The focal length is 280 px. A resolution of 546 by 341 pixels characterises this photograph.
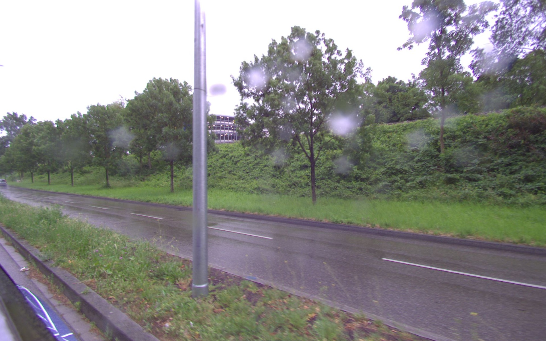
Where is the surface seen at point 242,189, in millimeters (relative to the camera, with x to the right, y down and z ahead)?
(-2060, 1523, 22731)

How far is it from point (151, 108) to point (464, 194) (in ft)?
76.9

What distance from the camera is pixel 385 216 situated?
10699 mm

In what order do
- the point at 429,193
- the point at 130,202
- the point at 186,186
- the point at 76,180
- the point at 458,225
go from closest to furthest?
the point at 458,225
the point at 429,193
the point at 130,202
the point at 186,186
the point at 76,180

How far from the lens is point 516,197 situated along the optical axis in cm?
1233

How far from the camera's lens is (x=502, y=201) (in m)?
12.1

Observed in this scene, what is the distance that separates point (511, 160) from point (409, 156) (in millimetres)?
5351

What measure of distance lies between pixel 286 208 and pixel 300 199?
15.9ft

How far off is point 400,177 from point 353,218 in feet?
29.5

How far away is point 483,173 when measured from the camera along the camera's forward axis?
15.5m

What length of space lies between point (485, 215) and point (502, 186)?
4564 millimetres

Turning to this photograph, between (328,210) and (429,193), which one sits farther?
(429,193)

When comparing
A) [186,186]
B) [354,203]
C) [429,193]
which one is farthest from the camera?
[186,186]

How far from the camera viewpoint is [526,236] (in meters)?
7.23

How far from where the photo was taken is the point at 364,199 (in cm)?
1631

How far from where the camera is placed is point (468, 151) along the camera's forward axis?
56.4 ft

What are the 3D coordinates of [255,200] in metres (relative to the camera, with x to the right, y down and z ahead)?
(-0.84, 1.89, 17.63)

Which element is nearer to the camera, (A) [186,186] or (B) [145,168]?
(A) [186,186]

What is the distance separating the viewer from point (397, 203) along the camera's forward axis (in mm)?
12389

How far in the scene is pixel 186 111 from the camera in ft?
75.7

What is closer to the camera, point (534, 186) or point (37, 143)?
point (534, 186)

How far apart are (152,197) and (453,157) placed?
20.6 meters

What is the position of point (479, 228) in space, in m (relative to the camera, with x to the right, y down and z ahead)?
(6.01, 1.62, 8.10)
